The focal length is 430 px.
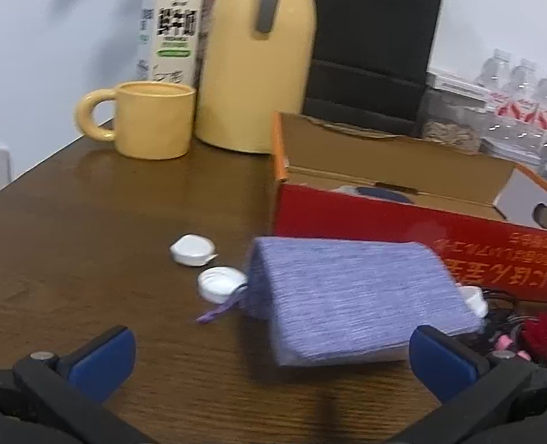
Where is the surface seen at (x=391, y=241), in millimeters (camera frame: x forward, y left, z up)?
(294, -82, -13)

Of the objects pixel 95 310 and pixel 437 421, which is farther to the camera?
pixel 95 310

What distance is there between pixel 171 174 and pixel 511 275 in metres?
0.345

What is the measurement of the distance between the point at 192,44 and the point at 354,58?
246 millimetres

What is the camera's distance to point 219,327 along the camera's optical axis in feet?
0.817

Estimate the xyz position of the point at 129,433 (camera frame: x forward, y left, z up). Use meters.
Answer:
(0.064, 0.024, -0.036)

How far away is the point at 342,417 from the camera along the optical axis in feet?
0.659

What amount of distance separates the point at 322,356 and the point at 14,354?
0.534 feet

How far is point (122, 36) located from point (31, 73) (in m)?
0.228

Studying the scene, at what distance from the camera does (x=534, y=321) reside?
25.2 centimetres

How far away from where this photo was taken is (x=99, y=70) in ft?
2.494

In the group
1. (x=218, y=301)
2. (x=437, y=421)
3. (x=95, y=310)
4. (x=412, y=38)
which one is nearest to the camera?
(x=437, y=421)

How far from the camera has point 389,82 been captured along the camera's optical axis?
62.7 centimetres

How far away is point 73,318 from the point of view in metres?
0.232

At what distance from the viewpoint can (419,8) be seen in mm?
572

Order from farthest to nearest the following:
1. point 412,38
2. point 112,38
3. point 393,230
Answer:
point 112,38 → point 412,38 → point 393,230

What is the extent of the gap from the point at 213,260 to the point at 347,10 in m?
0.477

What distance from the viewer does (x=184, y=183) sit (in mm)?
434

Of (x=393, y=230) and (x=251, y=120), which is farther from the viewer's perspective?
(x=251, y=120)

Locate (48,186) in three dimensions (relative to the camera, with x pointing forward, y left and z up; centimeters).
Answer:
(37.9, 21.9, 3.4)

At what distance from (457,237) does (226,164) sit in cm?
29.1

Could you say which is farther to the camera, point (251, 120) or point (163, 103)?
point (251, 120)

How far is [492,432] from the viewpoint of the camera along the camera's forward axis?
60mm
